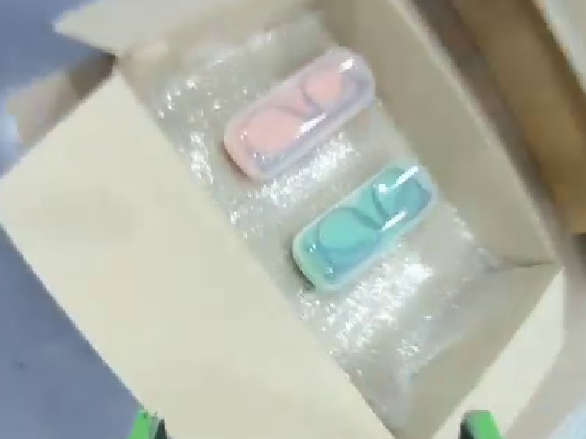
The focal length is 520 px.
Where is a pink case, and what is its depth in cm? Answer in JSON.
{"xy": [303, 109], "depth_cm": 46.8}
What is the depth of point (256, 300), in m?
0.342
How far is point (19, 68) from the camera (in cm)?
120.0
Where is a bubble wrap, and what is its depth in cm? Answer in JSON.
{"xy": [387, 324], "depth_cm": 49.6}
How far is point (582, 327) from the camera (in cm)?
61.9
